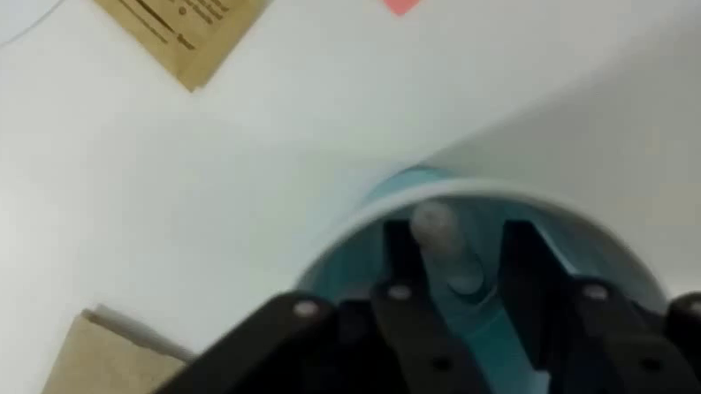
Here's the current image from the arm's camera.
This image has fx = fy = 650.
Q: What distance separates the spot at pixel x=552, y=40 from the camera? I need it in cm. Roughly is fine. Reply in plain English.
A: The spot at pixel x=552, y=40 appears at a camera distance of 24 cm.
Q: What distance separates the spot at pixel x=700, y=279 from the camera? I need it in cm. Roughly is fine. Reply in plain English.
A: The spot at pixel x=700, y=279 appears at a camera distance of 26 cm.
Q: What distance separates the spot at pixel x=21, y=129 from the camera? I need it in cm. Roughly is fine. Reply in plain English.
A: The spot at pixel x=21, y=129 appears at a camera distance of 25 cm.
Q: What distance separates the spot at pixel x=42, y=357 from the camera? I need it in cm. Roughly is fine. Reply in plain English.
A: The spot at pixel x=42, y=357 appears at a camera distance of 27 cm.
